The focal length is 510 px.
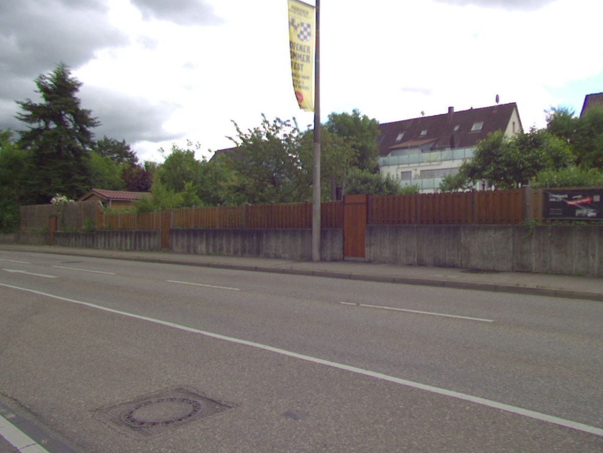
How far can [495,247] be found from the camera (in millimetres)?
13395

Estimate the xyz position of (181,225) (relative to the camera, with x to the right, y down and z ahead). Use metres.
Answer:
(-5.66, -0.04, 24.50)

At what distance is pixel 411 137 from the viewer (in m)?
55.3

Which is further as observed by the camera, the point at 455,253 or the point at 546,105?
the point at 546,105

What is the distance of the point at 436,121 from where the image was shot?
54849mm

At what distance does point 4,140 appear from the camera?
161 feet

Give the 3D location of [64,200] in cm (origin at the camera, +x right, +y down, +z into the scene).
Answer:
(-1552, -164, 3447)

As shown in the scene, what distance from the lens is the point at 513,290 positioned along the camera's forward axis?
10.2m

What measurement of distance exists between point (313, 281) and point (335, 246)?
15.4 ft

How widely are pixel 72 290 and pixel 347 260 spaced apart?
8552 millimetres

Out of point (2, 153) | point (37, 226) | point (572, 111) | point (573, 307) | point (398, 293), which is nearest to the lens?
point (573, 307)

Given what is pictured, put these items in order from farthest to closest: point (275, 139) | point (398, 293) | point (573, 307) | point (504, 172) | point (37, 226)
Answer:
1. point (37, 226)
2. point (275, 139)
3. point (504, 172)
4. point (398, 293)
5. point (573, 307)

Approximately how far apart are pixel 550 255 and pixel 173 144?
95.4ft

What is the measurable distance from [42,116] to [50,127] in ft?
4.51

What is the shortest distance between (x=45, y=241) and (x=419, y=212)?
29.4 meters

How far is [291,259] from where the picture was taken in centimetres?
1877

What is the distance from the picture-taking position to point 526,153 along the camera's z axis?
57.6ft

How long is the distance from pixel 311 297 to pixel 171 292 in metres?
3.36

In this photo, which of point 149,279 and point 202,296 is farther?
point 149,279

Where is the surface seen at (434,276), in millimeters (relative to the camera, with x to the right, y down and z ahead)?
(3238, 1164, 12235)

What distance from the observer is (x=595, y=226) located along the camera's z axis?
11.7 m

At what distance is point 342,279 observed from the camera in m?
13.3

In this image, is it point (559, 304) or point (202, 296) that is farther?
point (202, 296)
